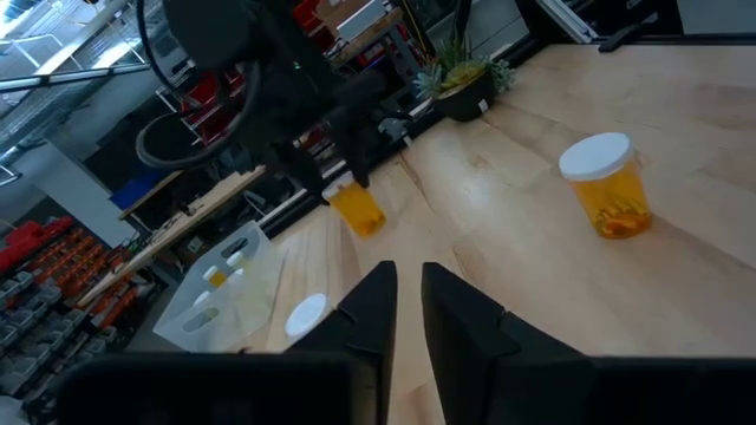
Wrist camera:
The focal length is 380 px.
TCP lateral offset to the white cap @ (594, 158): 13 cm to the right
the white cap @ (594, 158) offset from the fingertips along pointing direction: 16 cm
